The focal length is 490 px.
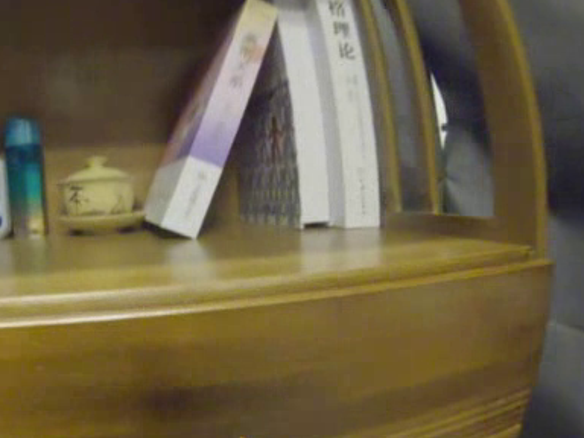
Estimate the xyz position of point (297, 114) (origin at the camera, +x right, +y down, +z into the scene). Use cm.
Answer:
(0.8, -9.6, 39.3)

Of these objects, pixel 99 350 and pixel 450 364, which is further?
pixel 450 364

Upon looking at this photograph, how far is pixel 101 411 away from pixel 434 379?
0.16m

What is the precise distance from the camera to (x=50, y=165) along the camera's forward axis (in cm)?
46.3

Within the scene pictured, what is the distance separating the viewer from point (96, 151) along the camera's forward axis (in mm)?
481

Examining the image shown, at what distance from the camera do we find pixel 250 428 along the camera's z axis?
187 millimetres

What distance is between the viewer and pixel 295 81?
39.0cm

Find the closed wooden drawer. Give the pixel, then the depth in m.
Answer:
[95,412], 0.160 m

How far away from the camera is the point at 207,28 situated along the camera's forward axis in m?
0.53

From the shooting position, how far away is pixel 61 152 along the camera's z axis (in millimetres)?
466

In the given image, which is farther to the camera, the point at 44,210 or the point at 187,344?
the point at 44,210

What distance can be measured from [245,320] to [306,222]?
0.747 ft

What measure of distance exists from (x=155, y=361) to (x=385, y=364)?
105mm

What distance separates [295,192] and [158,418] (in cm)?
26.4

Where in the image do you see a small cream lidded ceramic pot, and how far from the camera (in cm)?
(95, 195), 42.3 cm

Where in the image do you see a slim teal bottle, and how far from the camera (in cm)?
(25, 177), 43.4 cm

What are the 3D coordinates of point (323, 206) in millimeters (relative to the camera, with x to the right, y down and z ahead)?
(26, -12, 402)

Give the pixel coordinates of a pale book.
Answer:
(209, 120)

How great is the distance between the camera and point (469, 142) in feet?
2.94

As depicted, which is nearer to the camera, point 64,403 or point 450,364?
point 64,403

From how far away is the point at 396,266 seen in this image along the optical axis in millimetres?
218
